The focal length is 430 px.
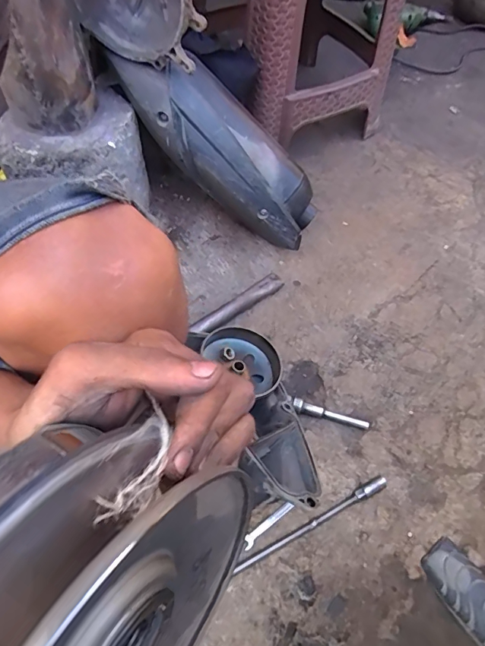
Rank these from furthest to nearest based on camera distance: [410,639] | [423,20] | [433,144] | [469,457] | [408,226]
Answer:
[423,20]
[433,144]
[408,226]
[469,457]
[410,639]

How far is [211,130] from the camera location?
632 mm

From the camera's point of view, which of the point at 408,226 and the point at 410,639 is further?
the point at 408,226

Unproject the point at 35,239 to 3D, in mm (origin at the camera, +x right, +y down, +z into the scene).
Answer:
(-93, -37, 192)

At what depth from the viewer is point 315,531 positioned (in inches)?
21.43

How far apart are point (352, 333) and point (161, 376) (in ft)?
1.842

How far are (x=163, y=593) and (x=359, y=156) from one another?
37.60 inches

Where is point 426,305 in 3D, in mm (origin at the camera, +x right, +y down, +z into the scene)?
(312, -30, 725)

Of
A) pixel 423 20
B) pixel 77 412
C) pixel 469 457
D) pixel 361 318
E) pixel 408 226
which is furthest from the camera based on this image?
pixel 423 20

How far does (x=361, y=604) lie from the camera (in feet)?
1.692

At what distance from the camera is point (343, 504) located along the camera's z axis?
0.557m

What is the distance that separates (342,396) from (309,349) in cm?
8.8

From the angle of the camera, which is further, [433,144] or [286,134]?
[433,144]

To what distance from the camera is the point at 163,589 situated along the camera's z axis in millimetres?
157

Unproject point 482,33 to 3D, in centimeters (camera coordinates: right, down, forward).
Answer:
(70.3, -85.0, 125.2)

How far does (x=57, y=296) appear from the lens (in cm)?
19.3

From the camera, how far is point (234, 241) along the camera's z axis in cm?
78.0

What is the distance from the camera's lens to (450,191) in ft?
2.865

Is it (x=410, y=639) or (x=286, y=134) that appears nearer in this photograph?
(x=410, y=639)

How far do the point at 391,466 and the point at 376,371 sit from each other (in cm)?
14.2

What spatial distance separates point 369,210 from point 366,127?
226 millimetres

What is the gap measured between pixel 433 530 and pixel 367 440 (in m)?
0.136

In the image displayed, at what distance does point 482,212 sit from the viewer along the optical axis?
838 mm
